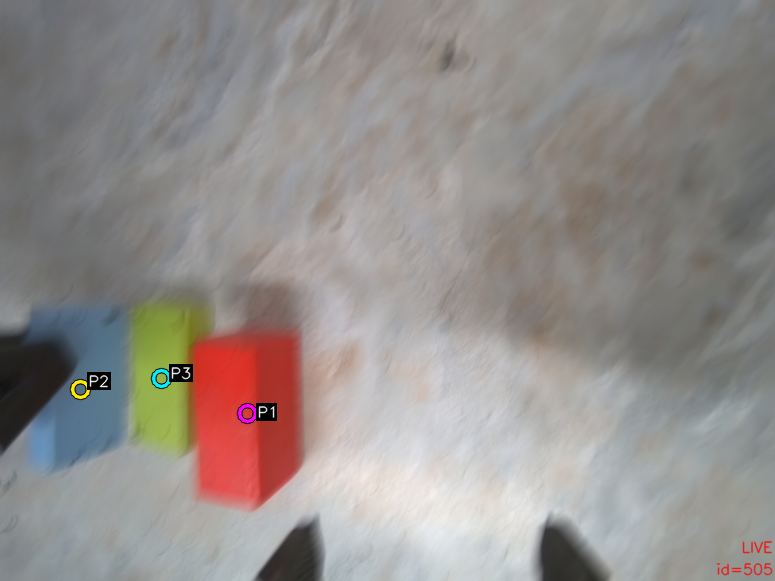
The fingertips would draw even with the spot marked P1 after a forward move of 6.0cm.
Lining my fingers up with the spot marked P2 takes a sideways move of 14.4cm left.
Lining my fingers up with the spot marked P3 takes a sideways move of 11.5cm left.
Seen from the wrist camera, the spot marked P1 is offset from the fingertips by 6.6cm left.
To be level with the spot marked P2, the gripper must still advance 7.9cm.
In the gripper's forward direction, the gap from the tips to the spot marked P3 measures 8.8cm.
